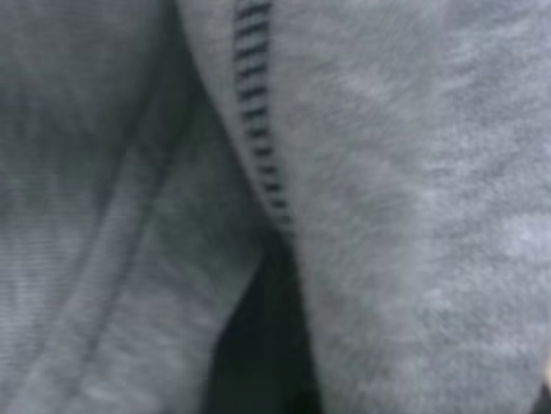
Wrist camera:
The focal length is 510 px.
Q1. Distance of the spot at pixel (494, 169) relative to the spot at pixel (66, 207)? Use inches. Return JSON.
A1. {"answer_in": 2.4}

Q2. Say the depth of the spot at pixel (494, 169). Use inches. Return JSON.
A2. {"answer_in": 2.4}

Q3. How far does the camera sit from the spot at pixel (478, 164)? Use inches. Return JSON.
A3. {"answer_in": 2.4}

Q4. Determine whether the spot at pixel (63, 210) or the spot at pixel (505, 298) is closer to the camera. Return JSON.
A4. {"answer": "spot at pixel (505, 298)"}

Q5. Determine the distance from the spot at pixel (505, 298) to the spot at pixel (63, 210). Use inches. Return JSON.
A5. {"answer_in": 2.5}

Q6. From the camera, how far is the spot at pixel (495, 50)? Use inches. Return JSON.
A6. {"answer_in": 2.6}

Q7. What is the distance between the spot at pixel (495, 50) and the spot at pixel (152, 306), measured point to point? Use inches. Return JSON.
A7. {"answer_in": 2.5}

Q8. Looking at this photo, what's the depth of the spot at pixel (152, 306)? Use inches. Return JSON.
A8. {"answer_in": 3.2}

